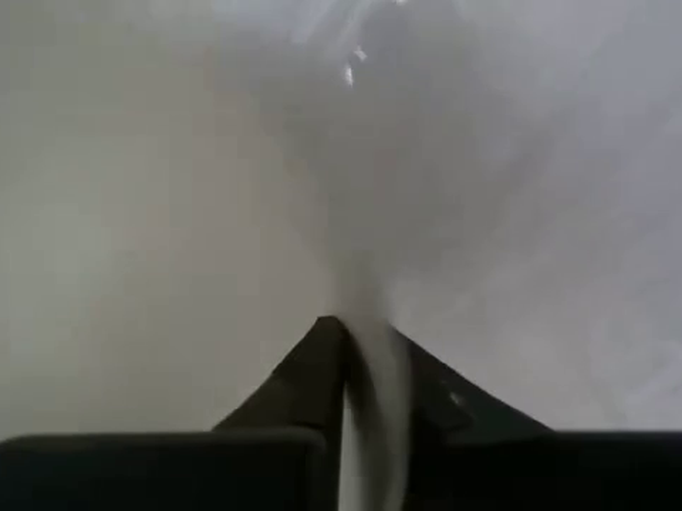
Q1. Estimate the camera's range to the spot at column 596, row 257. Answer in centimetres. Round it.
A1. Measured from the camera, the spot at column 596, row 257 is 11 cm away.

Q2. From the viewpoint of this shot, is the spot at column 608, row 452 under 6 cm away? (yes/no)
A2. Yes

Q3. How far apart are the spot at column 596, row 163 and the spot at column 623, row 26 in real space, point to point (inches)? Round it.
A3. The distance from the spot at column 596, row 163 to the spot at column 623, row 26 is 1 in.

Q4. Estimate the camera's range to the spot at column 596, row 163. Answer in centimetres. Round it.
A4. The camera sees the spot at column 596, row 163 at a depth of 10 cm.

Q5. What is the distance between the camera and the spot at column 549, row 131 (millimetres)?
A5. The range from the camera to the spot at column 549, row 131 is 105 mm.

